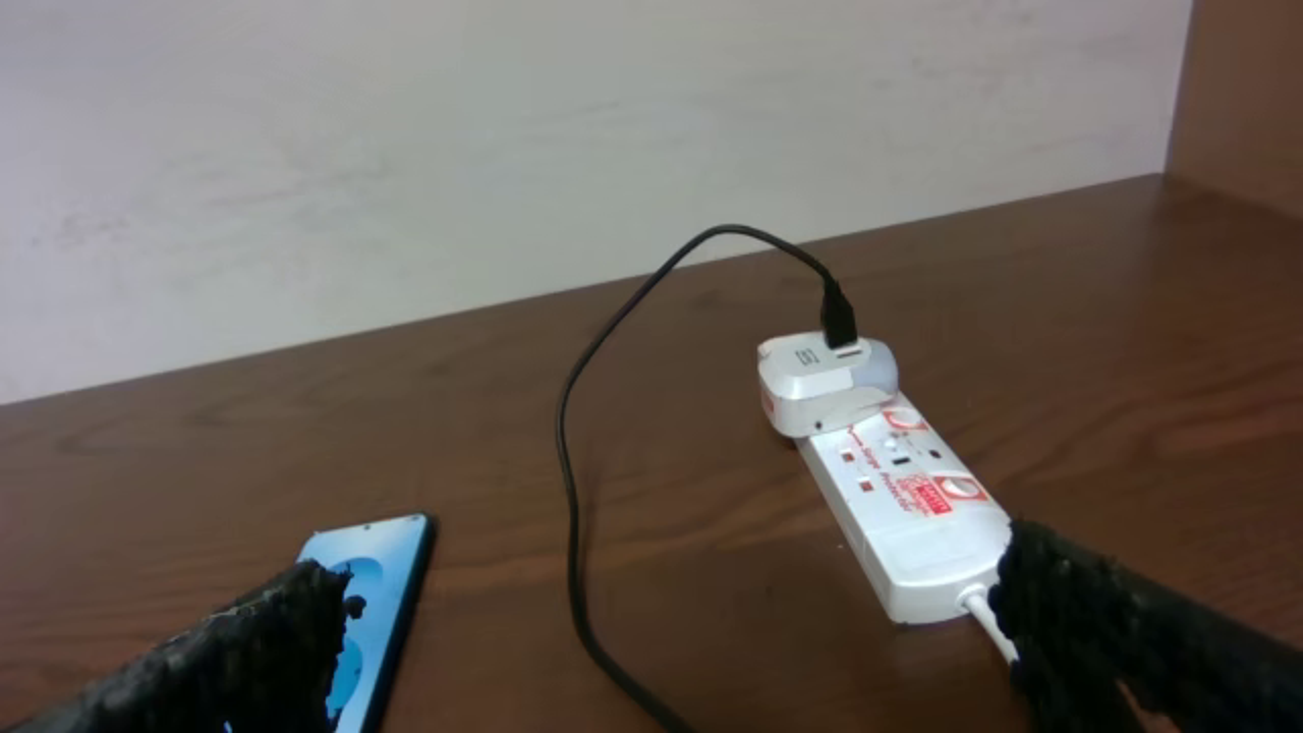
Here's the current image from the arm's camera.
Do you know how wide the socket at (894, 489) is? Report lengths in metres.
0.068 m.

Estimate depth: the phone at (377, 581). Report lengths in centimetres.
33.0 cm.

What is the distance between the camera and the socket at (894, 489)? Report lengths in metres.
0.307 m.

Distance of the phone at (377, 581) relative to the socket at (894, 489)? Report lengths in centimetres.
25.7 cm.

